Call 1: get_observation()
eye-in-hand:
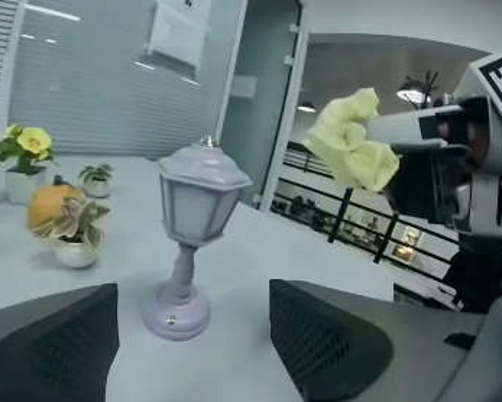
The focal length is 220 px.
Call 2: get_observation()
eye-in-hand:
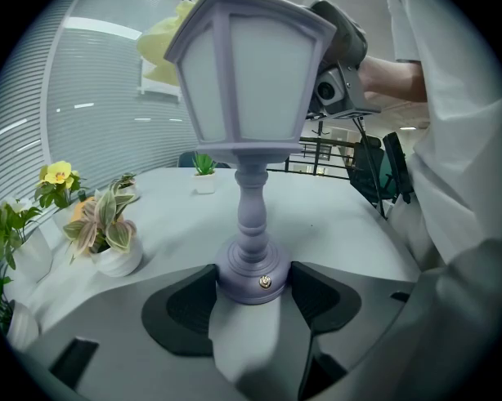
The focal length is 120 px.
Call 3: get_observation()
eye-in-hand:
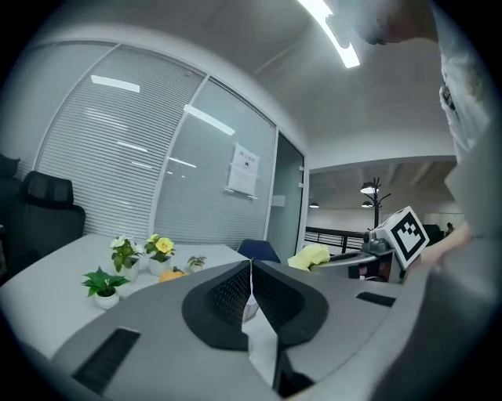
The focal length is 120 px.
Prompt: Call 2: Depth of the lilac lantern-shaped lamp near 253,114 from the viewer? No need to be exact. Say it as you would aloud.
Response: Four centimetres.

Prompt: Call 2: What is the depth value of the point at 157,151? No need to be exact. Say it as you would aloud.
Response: Sixty-eight centimetres.

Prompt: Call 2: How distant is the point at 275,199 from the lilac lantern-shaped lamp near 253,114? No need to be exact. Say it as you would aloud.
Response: Twenty-three centimetres.

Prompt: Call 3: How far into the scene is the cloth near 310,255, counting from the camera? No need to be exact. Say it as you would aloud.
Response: Sixteen centimetres.

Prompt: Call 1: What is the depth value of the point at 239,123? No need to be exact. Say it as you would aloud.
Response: Two hundred fifteen centimetres.

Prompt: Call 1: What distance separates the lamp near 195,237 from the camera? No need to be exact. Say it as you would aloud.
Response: Seventeen centimetres.

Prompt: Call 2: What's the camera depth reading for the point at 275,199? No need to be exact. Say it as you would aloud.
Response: Twenty-six centimetres.

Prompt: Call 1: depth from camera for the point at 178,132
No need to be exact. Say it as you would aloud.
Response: One hundred nine centimetres.

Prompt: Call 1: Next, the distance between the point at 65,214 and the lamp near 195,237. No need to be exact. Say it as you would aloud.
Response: Seventeen centimetres.

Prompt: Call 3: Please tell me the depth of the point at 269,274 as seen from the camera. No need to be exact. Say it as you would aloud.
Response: Eight centimetres.

